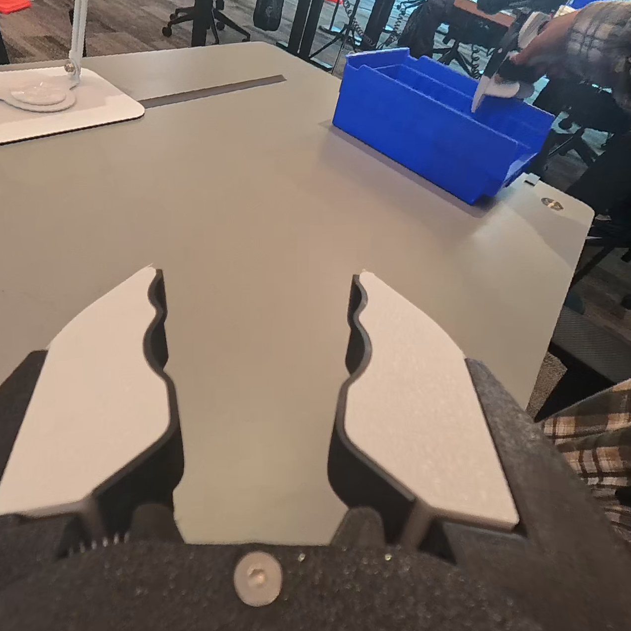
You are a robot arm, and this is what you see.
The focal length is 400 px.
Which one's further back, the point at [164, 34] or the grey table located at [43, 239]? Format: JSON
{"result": "point at [164, 34]"}
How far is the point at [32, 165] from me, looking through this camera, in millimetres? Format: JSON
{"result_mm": 378}
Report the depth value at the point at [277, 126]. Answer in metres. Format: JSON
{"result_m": 0.612}
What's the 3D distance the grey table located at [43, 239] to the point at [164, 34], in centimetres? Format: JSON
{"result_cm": 337.3}
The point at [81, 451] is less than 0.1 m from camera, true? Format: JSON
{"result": true}
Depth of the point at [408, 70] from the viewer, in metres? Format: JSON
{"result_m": 0.748}
